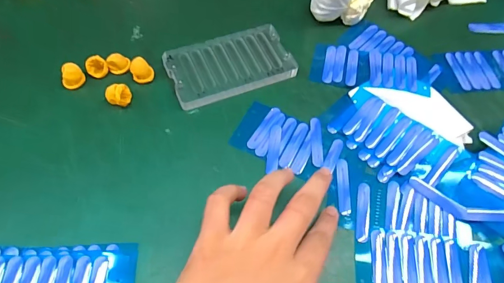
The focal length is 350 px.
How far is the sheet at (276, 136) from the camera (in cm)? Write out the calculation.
Edges: (230, 137), (335, 165)
Real span ≈ 9.9 cm
Span in the image = √((335 - 230)² + (165 - 137)²) = 109 px
Depth = focal length · real span / span in the image = 350 · 9.9 / 109 = 31.8 cm
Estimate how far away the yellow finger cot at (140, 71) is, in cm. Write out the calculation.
Edges: (141, 56), (141, 84)
Real span ≈ 2.6 cm
Span in the image = 84 - 56 = 28 px
Depth = focal length · real span / span in the image = 350 · 2.6 / 28 = 32.5 cm
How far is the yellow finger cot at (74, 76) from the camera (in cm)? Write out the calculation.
Edges: (71, 62), (71, 90)
Real span ≈ 2.6 cm
Span in the image = 90 - 62 = 28 px
Depth = focal length · real span / span in the image = 350 · 2.6 / 28 = 32.5 cm
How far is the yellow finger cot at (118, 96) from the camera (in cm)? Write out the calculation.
Edges: (104, 95), (132, 95)
Real span ≈ 2.6 cm
Span in the image = 132 - 104 = 28 px
Depth = focal length · real span / span in the image = 350 · 2.6 / 28 = 32.5 cm
